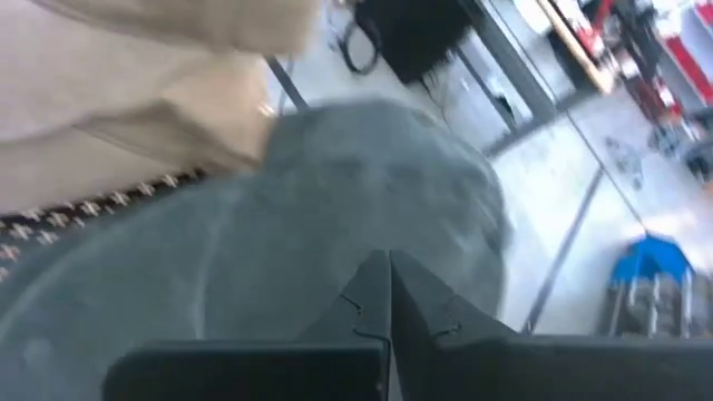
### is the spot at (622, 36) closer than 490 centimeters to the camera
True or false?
true

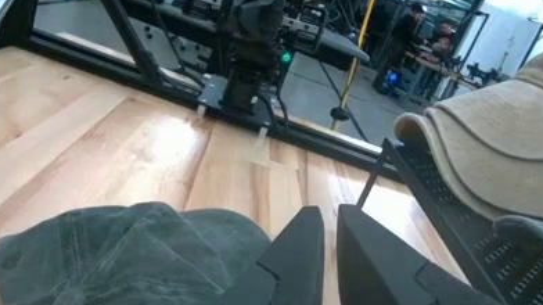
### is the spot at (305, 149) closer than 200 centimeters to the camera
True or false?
true

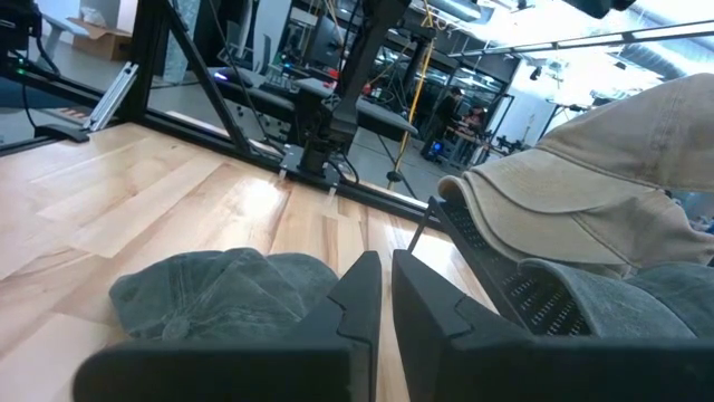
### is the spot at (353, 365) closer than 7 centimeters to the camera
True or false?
true

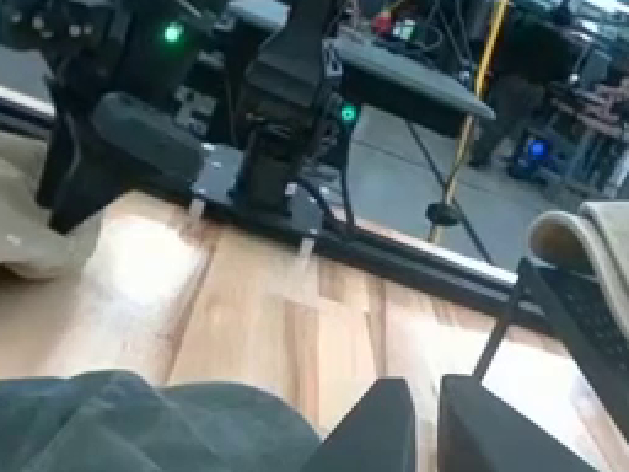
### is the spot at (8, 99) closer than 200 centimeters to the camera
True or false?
true

